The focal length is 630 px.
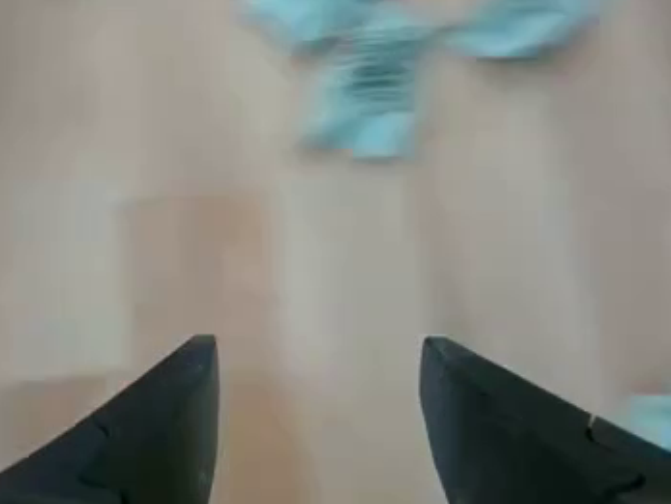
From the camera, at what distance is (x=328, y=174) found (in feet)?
0.62

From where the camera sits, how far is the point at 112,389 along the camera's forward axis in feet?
0.54

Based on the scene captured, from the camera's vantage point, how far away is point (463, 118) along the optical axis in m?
0.20

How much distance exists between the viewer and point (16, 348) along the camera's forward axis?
0.16 meters

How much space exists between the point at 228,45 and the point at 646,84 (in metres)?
0.14

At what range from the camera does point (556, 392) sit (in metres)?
0.18

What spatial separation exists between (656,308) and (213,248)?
133mm

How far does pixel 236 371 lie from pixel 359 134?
0.08m

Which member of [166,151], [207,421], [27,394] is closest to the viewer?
[207,421]

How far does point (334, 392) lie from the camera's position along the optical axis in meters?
0.17

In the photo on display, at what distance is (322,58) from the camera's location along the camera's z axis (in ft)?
0.65

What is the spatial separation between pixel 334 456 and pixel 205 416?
0.09 meters

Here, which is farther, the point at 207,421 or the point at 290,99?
the point at 290,99

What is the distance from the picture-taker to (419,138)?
0.643 feet

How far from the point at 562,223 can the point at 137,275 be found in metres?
0.13

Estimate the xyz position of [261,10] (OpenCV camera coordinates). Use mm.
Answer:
(-24, -76, 196)

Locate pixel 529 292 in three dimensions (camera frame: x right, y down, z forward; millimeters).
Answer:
(56, 12, 191)

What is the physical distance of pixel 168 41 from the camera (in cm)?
19.0

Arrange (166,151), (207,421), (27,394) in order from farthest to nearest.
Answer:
(166,151) → (27,394) → (207,421)

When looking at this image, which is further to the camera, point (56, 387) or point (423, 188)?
point (423, 188)

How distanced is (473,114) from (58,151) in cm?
12.7

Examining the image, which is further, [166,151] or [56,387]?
[166,151]

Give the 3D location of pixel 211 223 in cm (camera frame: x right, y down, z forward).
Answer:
(-3.6, -0.8, 17.9)
